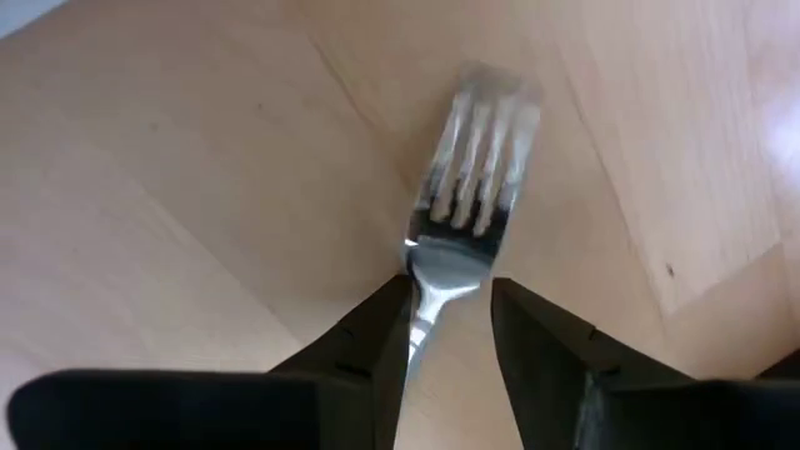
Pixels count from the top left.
[request] Check whether the silver fork at (454, 241) measures more than 40 millimetres from side to side. Reply YES or NO.
[reply] NO.
[request] Whats the length of the silver fork at (454, 241)
Measure in mm.
[reply] 82
